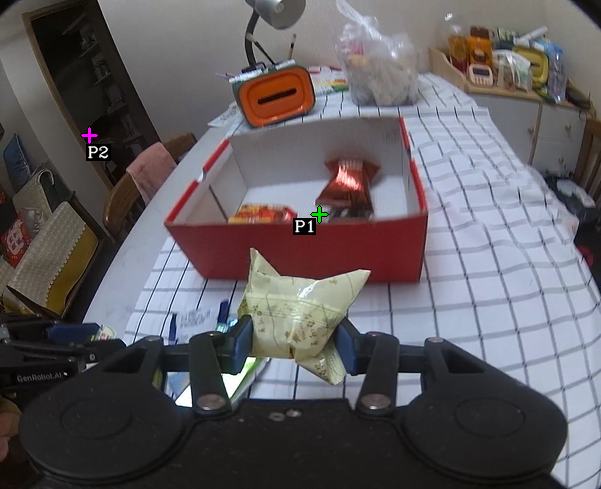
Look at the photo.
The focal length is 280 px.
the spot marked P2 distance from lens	271.9 cm.
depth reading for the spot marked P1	40.1 cm.
